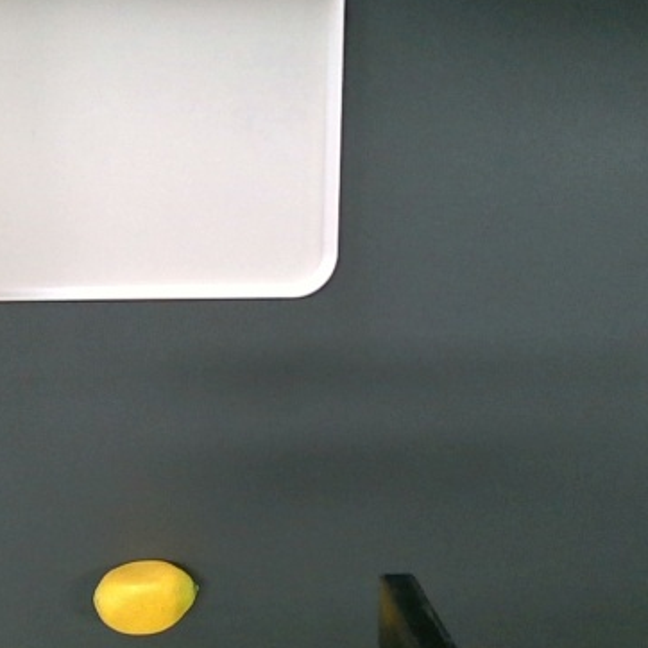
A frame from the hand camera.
Would turning the camera left reduce the error in centring the lemon?
Answer: yes
To centre the tray at column 167, row 117 in the frame, would a left or right pan of the camera help?
Answer: left
To find the lemon in a copy of this photo flipped top-to-bottom, should you look on the right or left?
Answer: left
